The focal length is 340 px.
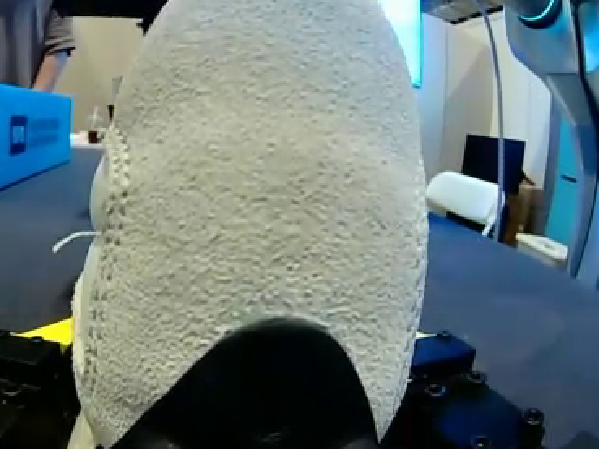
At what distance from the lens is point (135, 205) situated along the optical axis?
0.199 ft

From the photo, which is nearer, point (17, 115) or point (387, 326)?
point (387, 326)

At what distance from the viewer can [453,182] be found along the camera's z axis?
1294 millimetres

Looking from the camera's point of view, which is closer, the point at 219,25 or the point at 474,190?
the point at 219,25

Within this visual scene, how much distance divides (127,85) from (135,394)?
0.068 m

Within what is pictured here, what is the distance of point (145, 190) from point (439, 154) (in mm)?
2720

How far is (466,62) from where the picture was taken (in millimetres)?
2389

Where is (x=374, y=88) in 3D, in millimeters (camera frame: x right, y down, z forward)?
(18, -30, 73)

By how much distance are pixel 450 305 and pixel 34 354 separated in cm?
24.0

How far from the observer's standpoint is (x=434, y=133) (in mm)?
2423

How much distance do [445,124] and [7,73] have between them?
2.700 meters

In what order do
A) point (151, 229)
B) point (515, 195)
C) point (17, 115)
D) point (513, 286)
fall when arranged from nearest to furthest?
point (151, 229), point (513, 286), point (17, 115), point (515, 195)

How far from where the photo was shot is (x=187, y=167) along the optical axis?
2.42 inches

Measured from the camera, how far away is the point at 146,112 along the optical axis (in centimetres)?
6.4

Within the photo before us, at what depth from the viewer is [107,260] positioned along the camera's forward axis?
60 mm

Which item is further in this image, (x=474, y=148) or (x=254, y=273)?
(x=474, y=148)

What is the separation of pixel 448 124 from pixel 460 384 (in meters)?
2.746

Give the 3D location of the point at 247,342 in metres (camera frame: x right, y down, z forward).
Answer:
(-0.008, 0.021, 0.058)

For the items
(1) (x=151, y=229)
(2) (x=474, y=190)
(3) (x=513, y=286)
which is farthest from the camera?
(2) (x=474, y=190)

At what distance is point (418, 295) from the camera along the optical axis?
0.247ft

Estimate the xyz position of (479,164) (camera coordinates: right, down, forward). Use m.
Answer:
(1.422, -0.412, 2.383)

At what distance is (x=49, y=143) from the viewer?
0.474 m
